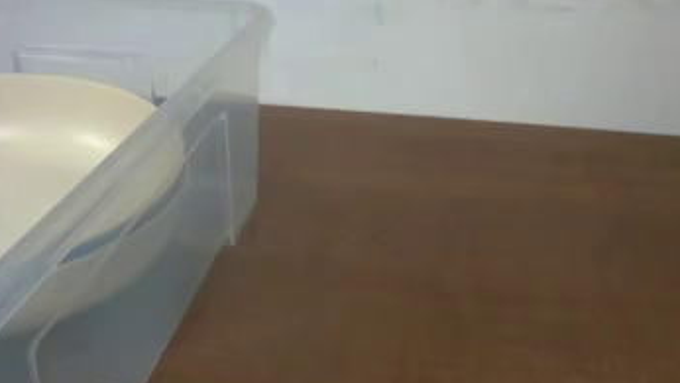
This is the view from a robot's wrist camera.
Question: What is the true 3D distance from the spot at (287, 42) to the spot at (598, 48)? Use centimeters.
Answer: 28.8 cm

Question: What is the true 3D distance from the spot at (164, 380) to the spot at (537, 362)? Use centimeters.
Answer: 19.2 cm

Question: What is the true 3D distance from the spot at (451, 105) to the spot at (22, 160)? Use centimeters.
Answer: 35.8 cm

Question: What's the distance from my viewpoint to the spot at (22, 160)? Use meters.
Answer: 0.451 m

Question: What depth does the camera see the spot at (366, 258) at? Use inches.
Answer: 16.4 in

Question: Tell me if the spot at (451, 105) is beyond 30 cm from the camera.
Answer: Yes

